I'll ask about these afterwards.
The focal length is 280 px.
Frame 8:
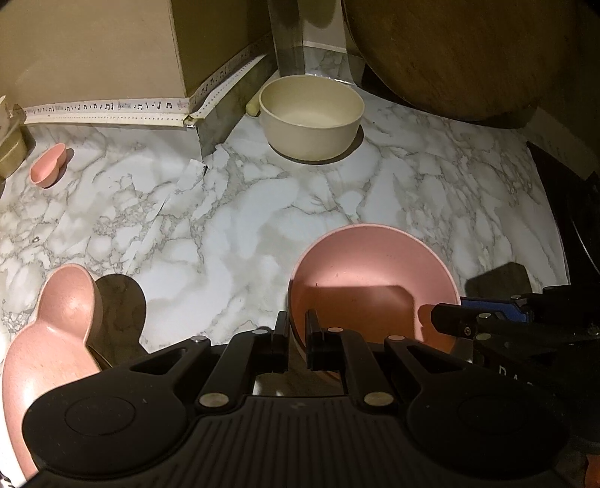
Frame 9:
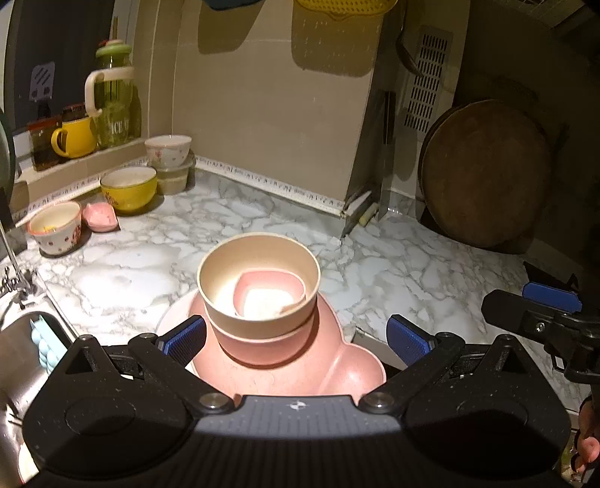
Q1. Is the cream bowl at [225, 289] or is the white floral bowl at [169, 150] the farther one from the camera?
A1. white floral bowl

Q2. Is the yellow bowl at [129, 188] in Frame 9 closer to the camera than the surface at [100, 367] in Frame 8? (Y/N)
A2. N

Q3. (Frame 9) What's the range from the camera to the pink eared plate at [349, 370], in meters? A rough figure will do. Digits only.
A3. 0.26

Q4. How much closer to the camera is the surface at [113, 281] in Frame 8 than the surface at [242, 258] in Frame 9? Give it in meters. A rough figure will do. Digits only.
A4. 0.08

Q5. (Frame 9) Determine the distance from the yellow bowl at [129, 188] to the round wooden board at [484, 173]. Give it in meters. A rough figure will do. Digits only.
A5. 0.76

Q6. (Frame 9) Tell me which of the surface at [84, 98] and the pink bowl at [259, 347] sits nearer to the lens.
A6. pink bowl at [259, 347]

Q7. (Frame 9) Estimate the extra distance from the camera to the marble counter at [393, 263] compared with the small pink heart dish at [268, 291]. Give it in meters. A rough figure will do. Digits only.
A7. 0.22

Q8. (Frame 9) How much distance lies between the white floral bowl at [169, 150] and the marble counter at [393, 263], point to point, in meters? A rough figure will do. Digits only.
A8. 0.52

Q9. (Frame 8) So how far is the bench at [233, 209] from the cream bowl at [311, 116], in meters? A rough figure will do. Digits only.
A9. 0.17

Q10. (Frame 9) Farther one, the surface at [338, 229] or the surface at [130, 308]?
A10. surface at [338, 229]

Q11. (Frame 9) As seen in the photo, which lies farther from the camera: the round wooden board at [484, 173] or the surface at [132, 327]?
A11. round wooden board at [484, 173]

